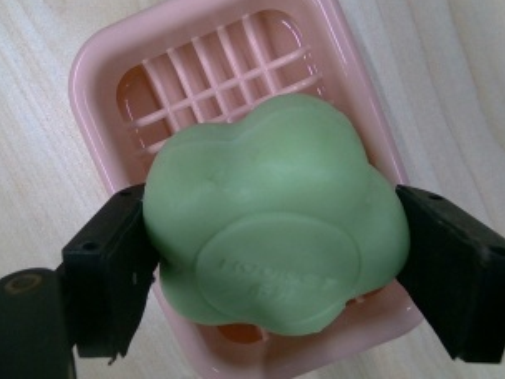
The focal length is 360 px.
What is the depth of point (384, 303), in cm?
11.6
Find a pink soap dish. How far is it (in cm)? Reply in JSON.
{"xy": [245, 42], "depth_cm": 11.4}
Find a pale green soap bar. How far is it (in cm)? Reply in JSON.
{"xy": [274, 216], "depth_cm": 6.9}
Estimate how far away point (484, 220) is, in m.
0.14
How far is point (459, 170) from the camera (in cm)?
13.7
